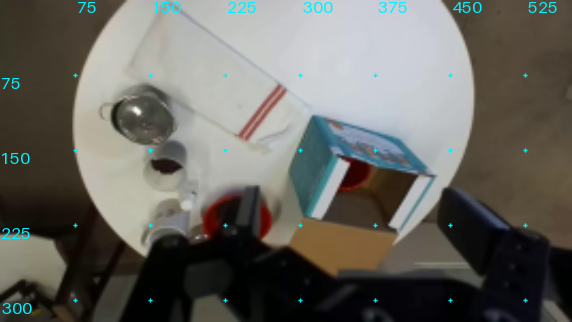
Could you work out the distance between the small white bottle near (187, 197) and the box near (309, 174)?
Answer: roughly 270 mm
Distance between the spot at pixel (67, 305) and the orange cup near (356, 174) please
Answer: roughly 1109 mm
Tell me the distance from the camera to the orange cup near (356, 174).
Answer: roughly 781 mm
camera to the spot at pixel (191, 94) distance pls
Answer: roughly 659 mm
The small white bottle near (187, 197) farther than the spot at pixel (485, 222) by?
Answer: roughly 591 mm
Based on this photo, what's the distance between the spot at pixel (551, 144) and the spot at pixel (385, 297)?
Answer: roughly 2477 mm
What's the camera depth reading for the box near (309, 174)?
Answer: roughly 683 mm
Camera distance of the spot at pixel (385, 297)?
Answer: roughly 86 mm
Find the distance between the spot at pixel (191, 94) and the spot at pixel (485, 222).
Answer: roughly 617 mm
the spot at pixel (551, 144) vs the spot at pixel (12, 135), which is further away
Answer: the spot at pixel (551, 144)
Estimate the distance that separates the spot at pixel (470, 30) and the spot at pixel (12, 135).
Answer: roughly 2091 mm
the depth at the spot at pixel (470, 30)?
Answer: roughly 1520 mm
